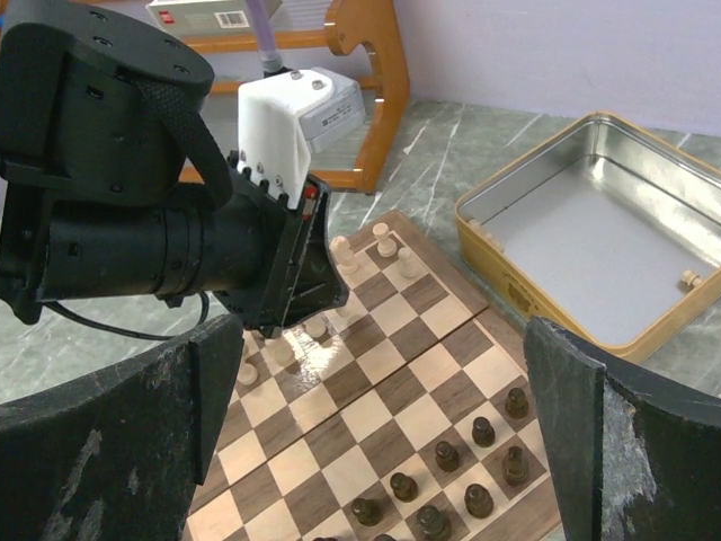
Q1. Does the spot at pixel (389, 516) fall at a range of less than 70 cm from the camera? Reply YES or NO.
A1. YES.

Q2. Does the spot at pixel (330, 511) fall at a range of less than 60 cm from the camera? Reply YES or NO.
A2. YES.

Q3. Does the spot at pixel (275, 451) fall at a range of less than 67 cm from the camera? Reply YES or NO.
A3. YES.

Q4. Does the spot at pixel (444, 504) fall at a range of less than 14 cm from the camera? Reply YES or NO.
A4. NO.

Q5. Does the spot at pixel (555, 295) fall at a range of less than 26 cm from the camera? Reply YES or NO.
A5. NO.

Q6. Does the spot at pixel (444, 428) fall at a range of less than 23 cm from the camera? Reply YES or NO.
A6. NO.

